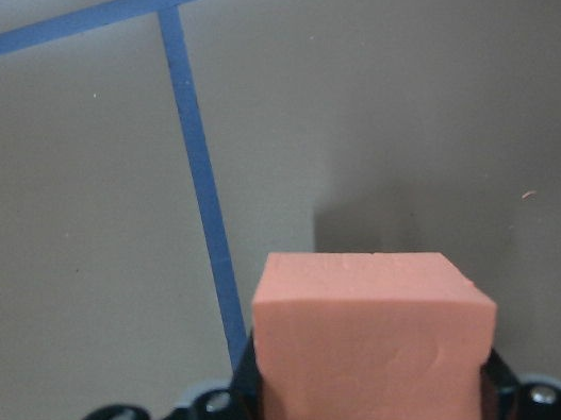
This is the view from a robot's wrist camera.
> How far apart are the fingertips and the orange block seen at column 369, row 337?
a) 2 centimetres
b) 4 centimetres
b) 4 centimetres
